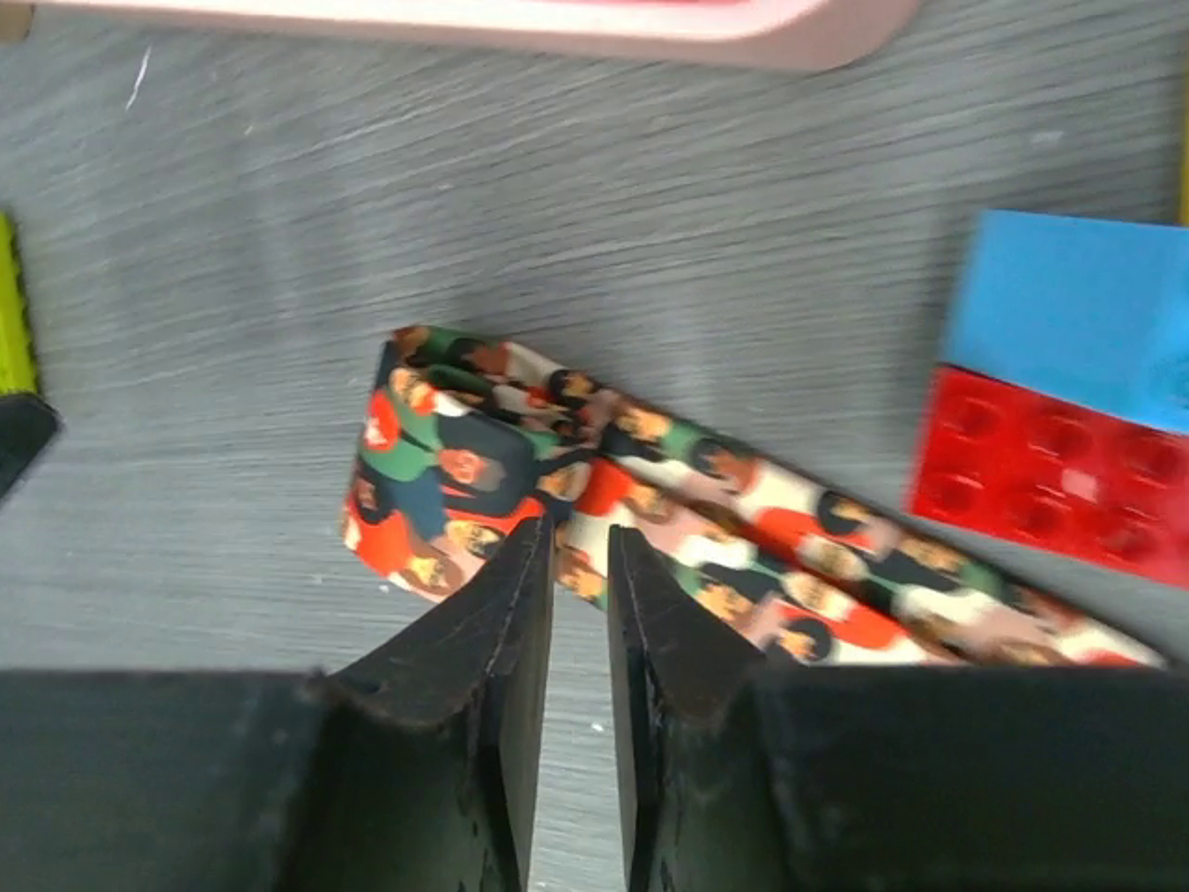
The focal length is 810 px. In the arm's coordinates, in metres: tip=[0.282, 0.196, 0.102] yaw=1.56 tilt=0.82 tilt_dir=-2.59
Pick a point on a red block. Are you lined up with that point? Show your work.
Red block: at (1163, 506)
Where the gripper would land if it went straight down: (732, 453)
Error right in the picture: about 0.096 m
Error up in the picture: about 0.007 m (measured in the arm's xy plane; from this camera angle, the point appears below the landing spot)
Picture right, in the arm's axes = (cos(yaw), sin(yaw)) = (cos(1.56), sin(1.56)) = (0.011, 1.000)
Picture up, in the arm's axes = (-sin(yaw), cos(yaw)) = (-1.000, 0.011)
Move = error right * picture right + error up * picture up = 0.096 * (0.011, 1.000) + 0.007 * (-1.000, 0.011) = (-0.006, 0.096) m
Target = tip + move = (0.282, 0.196) + (-0.006, 0.096) = (0.276, 0.292) m
Distance to move = sqrt((-0.006)^2 + 0.096^2) = 0.096 m
Lined up (within 0.02 m)? 0.096 >= 0.02, so no
